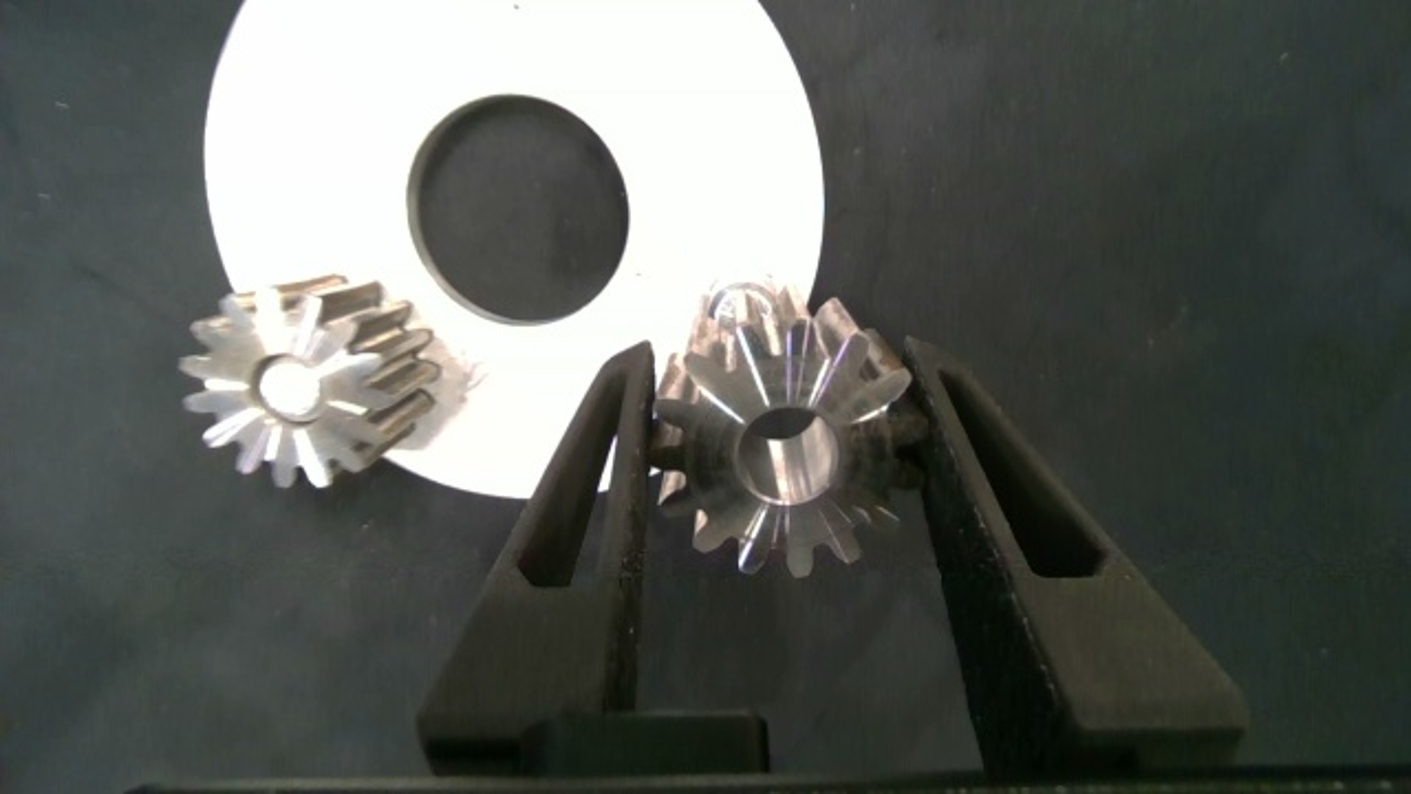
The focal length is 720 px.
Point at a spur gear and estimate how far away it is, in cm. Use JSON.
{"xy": [316, 376], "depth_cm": 14.1}
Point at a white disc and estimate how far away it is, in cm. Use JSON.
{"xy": [345, 76], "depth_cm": 15.2}
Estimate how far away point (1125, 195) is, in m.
0.165
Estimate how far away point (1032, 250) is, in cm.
16.8
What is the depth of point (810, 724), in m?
0.205
